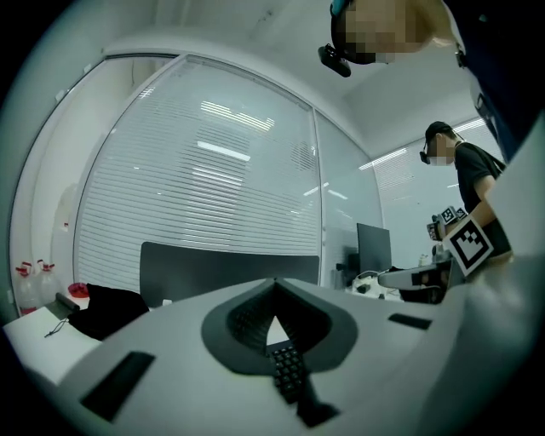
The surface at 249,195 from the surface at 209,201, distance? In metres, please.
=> 0.182 m
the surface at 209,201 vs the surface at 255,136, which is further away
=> the surface at 255,136
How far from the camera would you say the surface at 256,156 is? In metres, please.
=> 0.631 m
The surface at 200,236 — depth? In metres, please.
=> 0.451 m
